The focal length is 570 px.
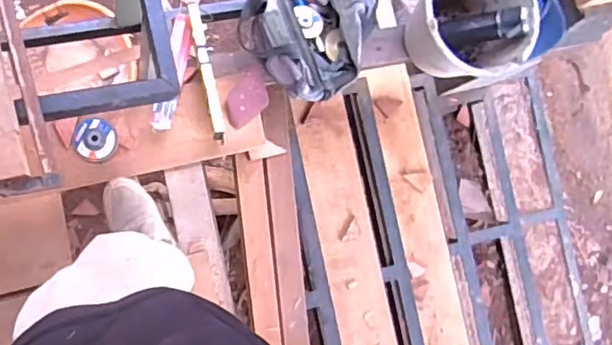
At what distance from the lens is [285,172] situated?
1449 millimetres

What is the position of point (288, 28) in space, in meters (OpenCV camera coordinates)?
(-0.041, -0.324, 1.294)

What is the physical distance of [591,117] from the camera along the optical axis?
2392mm

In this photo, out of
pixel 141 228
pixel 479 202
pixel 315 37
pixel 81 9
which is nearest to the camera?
pixel 141 228

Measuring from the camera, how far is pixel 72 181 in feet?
3.979

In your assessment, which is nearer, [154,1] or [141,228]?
[154,1]

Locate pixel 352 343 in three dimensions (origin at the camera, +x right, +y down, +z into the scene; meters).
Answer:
(0.128, 0.481, 1.624)

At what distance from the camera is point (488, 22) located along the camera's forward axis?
4.445 feet

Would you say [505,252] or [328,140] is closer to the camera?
[328,140]

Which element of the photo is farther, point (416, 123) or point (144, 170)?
point (416, 123)

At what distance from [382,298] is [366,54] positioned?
0.691 metres

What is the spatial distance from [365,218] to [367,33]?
54.0 centimetres

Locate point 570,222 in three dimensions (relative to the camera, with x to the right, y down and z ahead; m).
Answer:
(1.021, 0.196, 2.340)

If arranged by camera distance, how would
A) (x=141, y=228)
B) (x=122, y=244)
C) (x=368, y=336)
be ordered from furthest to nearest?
(x=368, y=336) → (x=141, y=228) → (x=122, y=244)

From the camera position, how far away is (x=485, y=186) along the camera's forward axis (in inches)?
87.89

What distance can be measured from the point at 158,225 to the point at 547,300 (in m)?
1.686

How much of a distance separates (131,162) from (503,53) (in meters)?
0.909

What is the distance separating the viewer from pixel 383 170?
1.736 metres

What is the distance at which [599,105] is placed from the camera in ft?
7.921

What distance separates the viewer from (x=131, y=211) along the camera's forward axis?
3.854 feet

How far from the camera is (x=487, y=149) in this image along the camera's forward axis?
86.02 inches

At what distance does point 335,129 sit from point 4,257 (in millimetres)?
918

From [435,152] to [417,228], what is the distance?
0.888 feet
